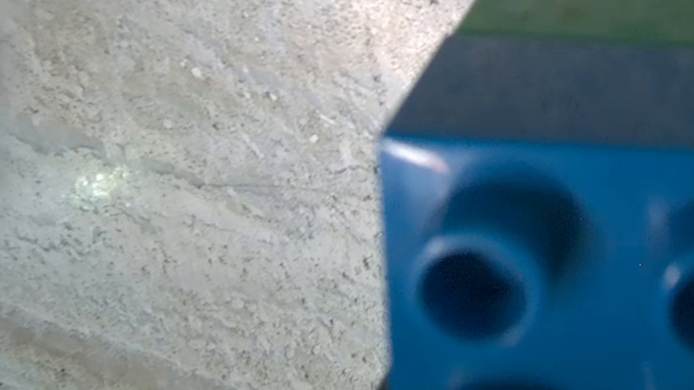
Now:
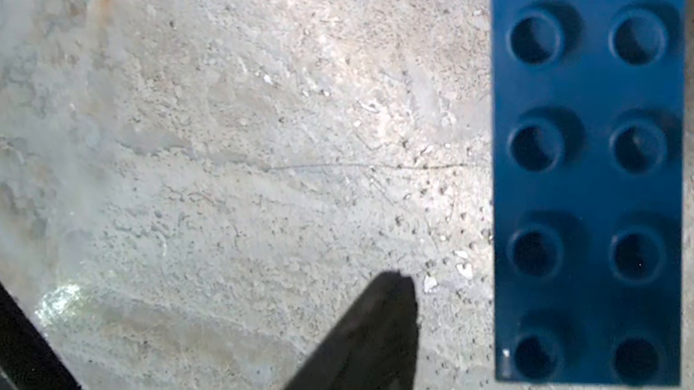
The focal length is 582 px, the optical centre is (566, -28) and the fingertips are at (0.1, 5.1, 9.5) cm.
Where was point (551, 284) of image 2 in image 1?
out of view
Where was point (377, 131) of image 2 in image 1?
[340, 151]
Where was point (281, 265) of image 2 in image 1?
[221, 300]
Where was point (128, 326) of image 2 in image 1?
[41, 349]
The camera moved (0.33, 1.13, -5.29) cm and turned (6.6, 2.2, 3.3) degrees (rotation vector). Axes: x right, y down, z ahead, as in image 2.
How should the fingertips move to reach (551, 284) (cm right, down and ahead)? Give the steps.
Same point in image 1: out of view, so can't triangulate
Estimated depth ≈ 10.1 cm
Right of the camera ≈ -0.3 cm
Down from the camera ≈ 5.1 cm
From the fingertips = (right, down, depth) − fingertips = (-0.3, 5.1, 10.1) − (0.1, 5.1, 9.5) = (-0.4, 0.0, 0.6) cm
If I closed now, would that point be between the fingertips? maybe
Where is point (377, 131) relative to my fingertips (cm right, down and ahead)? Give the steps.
Same point in image 1: (340, 151)
Lens distortion: small
Without the rotation = (340, 151) rotated by (-6.6, -2.2, -3.3) degrees = (316, 245)
Parallax in y = 245 − 131 = 114 px
Pixels from centre = 245 − (-28) = 273 px
Depth = (focal length × move down − pixels from centre × move ahead) ÷ parallax = (582 × 1.13 − 273 × (-5.29)) ÷ 114 = (657.66 − (-1444.17)) ÷ 114 = 2101.83 ÷ 114 = 18.4 cm
Right of the camera ≈ -6.0 cm
Down from the camera ≈ 4.7 cm
From the fingertips = (right, down, depth) − fingertips = (-6.0, 4.7, 18.4) − (0.1, 5.1, 9.5) = (-6.1, -0.4, 8.9) cm
If I closed now, would that point be between the fingertips? no
